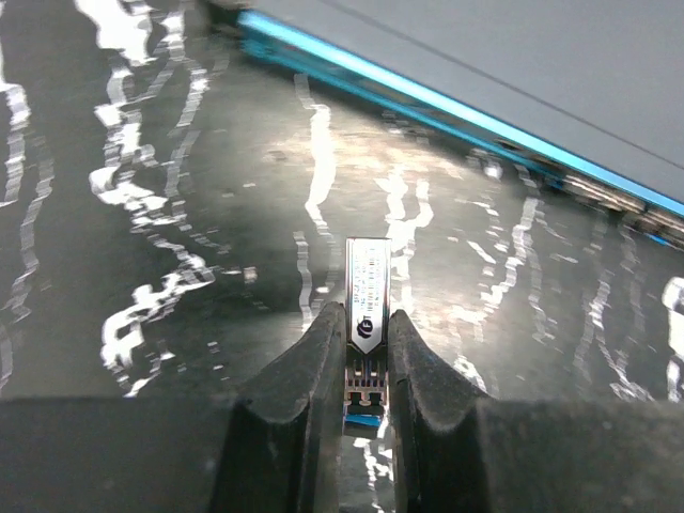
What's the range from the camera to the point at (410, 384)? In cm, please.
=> 8.3 centimeters
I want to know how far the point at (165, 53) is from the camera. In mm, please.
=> 216 millimeters
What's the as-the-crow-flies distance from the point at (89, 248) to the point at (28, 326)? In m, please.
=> 0.046 meters
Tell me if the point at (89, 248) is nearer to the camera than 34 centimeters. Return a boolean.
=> true
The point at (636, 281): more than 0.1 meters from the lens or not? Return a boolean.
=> true
